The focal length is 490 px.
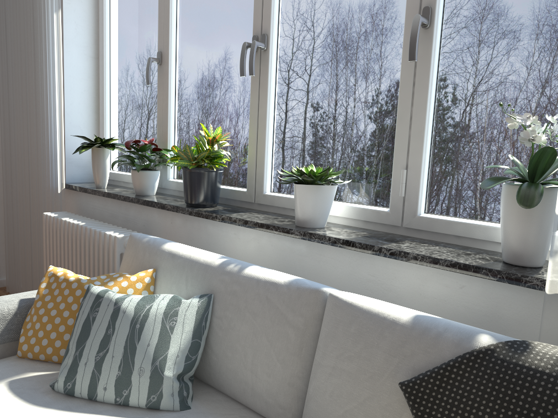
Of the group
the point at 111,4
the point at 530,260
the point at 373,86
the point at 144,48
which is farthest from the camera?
the point at 111,4

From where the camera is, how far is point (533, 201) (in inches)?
48.8

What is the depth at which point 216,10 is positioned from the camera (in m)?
2.43

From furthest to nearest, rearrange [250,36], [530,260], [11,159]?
[11,159] → [250,36] → [530,260]

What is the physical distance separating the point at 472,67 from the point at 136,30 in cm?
207

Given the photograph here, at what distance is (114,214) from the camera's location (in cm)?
273

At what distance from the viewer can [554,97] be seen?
143 cm

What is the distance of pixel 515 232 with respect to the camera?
1327 mm

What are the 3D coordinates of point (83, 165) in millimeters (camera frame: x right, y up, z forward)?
(-1279, 283, 3201)

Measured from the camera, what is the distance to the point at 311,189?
5.88 ft

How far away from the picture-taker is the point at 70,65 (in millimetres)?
3071

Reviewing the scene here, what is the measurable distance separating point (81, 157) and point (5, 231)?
1093mm

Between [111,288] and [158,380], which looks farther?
[111,288]

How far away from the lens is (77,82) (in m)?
3.11

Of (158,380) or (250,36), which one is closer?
(158,380)

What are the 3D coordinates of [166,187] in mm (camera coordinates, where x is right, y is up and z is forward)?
(-631, 122, 2746)

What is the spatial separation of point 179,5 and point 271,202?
1244 mm

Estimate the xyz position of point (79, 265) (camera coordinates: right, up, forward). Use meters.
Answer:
(-1.05, -0.30, 2.58)

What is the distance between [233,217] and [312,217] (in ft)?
1.17

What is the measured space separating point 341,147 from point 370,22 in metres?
0.48

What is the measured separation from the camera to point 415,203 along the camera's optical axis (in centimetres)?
171

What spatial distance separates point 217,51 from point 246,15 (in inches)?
9.6

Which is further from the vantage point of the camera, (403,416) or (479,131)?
(479,131)
